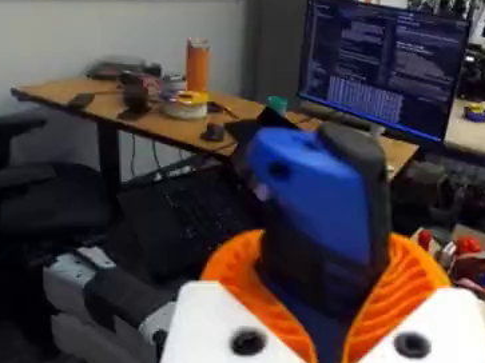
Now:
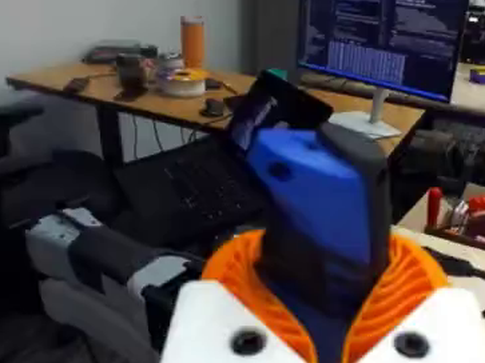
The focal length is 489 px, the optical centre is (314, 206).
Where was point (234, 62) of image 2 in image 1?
[236, 87]
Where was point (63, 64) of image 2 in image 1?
[67, 78]
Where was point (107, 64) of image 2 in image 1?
[111, 81]
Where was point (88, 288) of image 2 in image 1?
[100, 327]
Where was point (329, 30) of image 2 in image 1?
[331, 65]
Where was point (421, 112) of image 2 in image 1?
[415, 148]
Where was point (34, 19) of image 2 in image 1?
[43, 33]
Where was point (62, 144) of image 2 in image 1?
[60, 155]
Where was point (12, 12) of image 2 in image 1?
[22, 26]
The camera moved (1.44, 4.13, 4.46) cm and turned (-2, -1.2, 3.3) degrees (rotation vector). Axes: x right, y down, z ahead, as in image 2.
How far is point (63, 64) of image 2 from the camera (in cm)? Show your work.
Match in image 1: (67, 78)
Lens distortion: small
Without the rotation = (67, 78) rotated by (2, 1.2, -3.3) degrees = (70, 75)
Shift in y = 75 - 64 = 11 px
Pixels from centre = 75 - 206 = -131 px
Depth = (focal length * move down - pixels from centre * move ahead) / shift = (489 * 4.13 - (-131) * 4.46) / 11 = (2019.57 - (-584.26)) / 11 = 2603.83 / 11 = 236.7 cm
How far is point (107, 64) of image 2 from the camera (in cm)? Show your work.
Match in image 1: (111, 81)
Lens distortion: small
Without the rotation = (111, 81) rotated by (2, 1.2, -3.3) degrees = (114, 75)
Shift in y = 75 - 64 = 11 px
Pixels from centre = 75 - 206 = -131 px
Depth = (focal length * move down - pixels from centre * move ahead) / shift = (489 * 4.13 - (-131) * 4.46) / 11 = (2019.57 - (-584.26)) / 11 = 2603.83 / 11 = 236.7 cm
